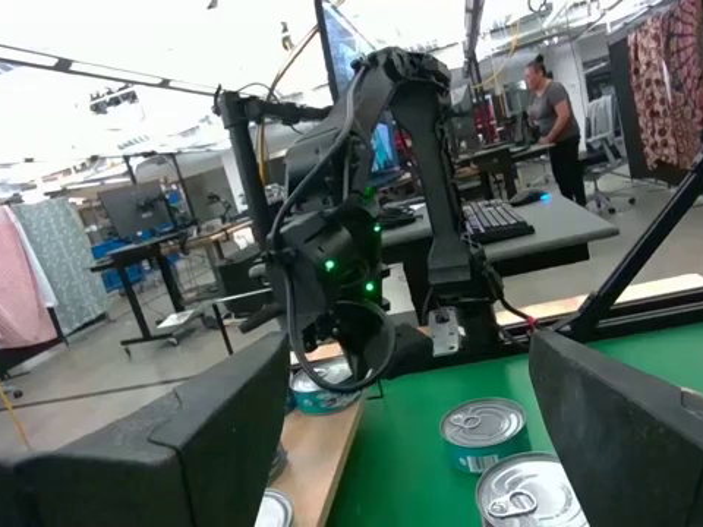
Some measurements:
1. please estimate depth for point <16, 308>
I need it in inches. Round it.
190 in
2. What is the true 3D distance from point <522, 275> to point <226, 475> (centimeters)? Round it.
100 cm
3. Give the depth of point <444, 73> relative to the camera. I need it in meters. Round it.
0.59 m
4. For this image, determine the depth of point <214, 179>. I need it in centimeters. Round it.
494 cm
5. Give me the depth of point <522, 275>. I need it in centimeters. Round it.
100 cm
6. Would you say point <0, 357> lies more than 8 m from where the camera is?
nope
